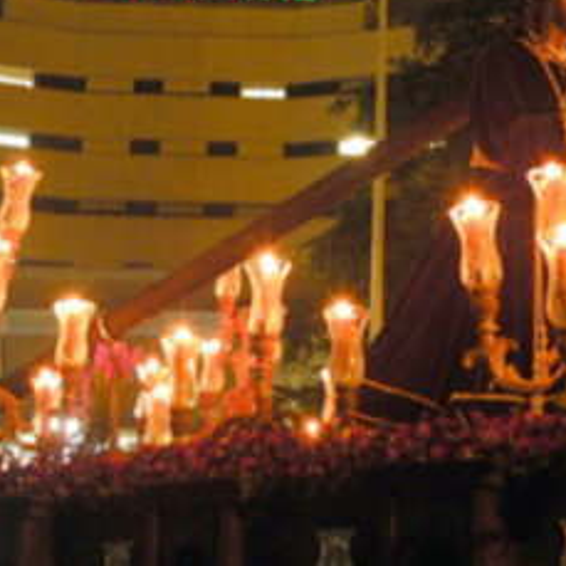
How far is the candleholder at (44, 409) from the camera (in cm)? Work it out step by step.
Edges: (43, 365), (47, 440)
True span ≈ 33.8 cm
Span in pixels = sqrt((47 - 43)^2 + (440 - 365)^2) = 75 px
Focal length ≈ 1600 px
Distance from the camera = focal length * true span / span in pixels = 1600 * 33.8 / 75 = 721.1 cm
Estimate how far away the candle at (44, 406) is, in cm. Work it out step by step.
Edges: (44, 366), (47, 435)
True span ≈ 31.1 cm
Span in pixels = sqrt((47 - 44)^2 + (435 - 366)^2) = 69 px
Distance from the camera = focal length * true span / span in pixels = 1600 * 31.1 / 69 = 721.2 cm
